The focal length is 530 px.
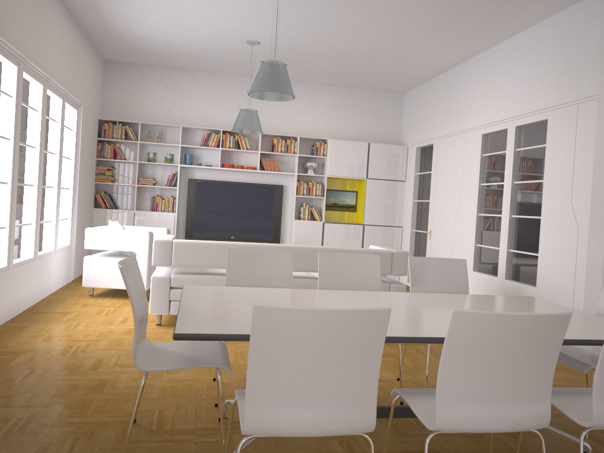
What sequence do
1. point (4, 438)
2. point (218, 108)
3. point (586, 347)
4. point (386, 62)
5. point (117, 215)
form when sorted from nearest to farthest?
point (4, 438), point (586, 347), point (386, 62), point (117, 215), point (218, 108)

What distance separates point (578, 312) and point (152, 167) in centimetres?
734

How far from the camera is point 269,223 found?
9326mm

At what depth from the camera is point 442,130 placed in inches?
323

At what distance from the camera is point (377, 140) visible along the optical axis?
981 centimetres

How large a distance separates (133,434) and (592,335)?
2.36 meters

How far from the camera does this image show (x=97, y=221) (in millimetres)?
8575

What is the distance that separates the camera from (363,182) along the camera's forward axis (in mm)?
9566

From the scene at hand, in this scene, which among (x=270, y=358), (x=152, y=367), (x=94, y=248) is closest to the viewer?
(x=270, y=358)

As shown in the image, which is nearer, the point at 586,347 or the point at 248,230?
the point at 586,347

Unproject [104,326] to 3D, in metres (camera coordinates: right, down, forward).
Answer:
(-1.88, 0.95, 5.03)

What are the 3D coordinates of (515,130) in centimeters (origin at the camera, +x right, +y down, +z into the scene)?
(256, -115, 628)

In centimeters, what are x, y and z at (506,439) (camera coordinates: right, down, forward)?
(117, 121, 303)

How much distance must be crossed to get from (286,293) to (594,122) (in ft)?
12.1

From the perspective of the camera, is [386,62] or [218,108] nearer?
[386,62]

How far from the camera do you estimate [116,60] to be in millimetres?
8732

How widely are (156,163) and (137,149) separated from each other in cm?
51

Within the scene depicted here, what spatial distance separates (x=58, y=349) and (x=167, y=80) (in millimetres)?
6000

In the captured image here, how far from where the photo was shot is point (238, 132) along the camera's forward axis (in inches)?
295

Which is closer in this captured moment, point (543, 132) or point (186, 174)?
point (543, 132)

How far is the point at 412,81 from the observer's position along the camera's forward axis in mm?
8921

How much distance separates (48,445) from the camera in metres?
2.61

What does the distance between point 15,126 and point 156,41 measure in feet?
10.6
